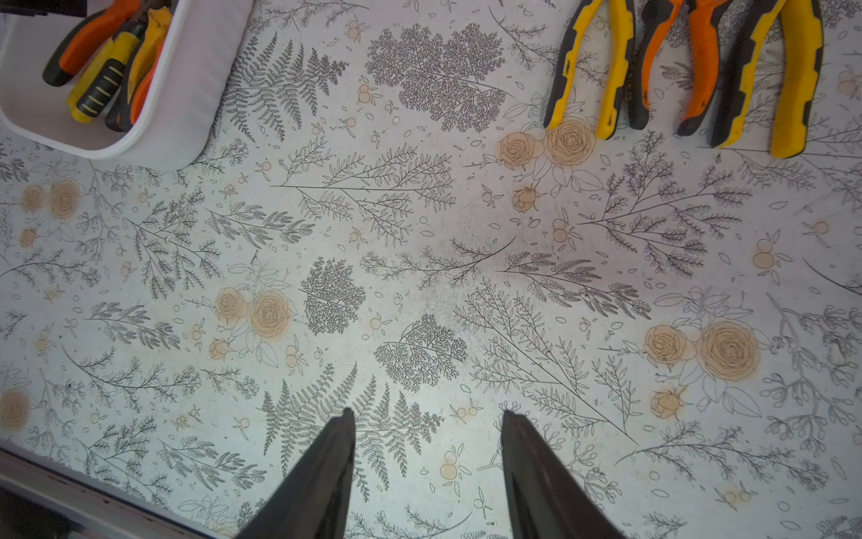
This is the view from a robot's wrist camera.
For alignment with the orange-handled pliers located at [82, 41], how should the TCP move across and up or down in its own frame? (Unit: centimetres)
30.5 centimetres to the left, then 13.2 centimetres up

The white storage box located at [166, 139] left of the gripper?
Yes

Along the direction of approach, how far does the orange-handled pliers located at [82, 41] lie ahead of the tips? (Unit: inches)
~10.0 inches

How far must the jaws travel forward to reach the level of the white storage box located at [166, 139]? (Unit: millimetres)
~205 millimetres

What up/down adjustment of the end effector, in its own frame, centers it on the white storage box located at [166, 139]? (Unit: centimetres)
6.2 centimetres up

